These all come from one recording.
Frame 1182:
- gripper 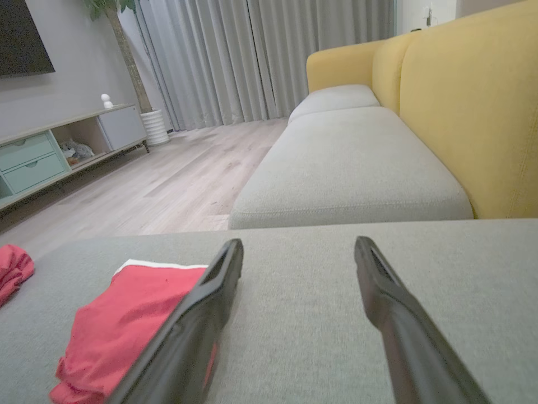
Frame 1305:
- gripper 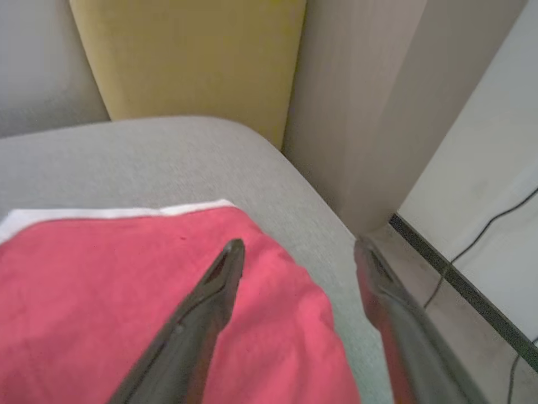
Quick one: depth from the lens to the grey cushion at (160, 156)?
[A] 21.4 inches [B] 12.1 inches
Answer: B
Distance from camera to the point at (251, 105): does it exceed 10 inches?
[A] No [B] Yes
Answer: B
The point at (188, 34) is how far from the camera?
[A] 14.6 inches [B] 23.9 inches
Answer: A
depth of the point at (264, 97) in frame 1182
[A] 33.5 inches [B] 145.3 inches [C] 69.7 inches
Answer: B
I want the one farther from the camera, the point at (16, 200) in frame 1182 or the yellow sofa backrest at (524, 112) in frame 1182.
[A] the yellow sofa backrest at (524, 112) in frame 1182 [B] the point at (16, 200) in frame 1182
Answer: B
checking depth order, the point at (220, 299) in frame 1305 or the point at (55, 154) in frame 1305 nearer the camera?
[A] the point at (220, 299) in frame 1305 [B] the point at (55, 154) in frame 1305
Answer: A
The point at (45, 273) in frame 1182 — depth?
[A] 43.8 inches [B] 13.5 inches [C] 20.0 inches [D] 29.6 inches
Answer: C
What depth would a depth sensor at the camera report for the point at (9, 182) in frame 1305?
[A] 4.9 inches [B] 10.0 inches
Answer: B
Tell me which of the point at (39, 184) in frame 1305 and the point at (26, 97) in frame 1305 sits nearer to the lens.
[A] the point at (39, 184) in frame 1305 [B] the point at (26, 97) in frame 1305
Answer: A
